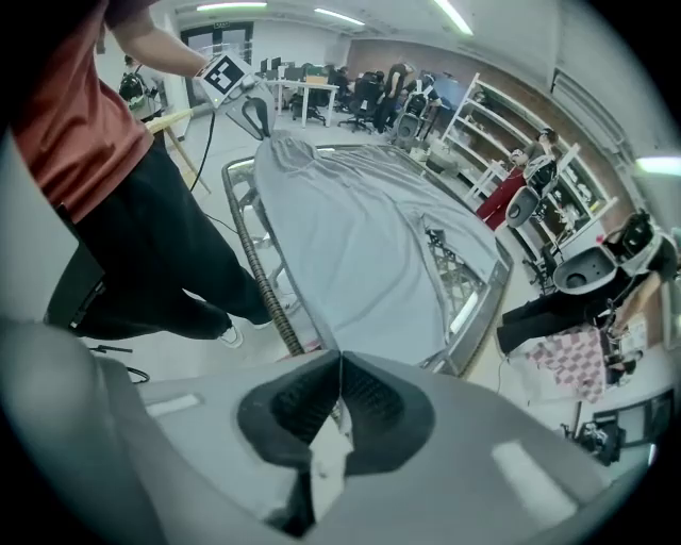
Operator: i need the depth for the point at (229, 352)
Use centimeters. Number only.
Robot: 74
Operator: Can you tell how far the point at (434, 136) is from the camera in centimeters? Number only.
Robot: 278
Operator: i need the depth for the point at (356, 141)
Use centimeters. Number only.
Robot: 226
Operator: From the camera, how far is the point at (433, 144) in centimeters? Number only.
Robot: 221
Operator: Guess how far the point at (435, 145) is from the lens. Use centimeters. Number only.
Robot: 215
Operator: Say the depth of the point at (477, 331). Use centimeters. Number only.
Robot: 25
Operator: Estimate, in the real 3D scene, the distance from the point at (477, 331) to the point at (435, 145). Use centimeters. Number only.
Robot: 335
Operator: Let me know the depth of the point at (391, 126). Use centimeters. Number only.
Robot: 263
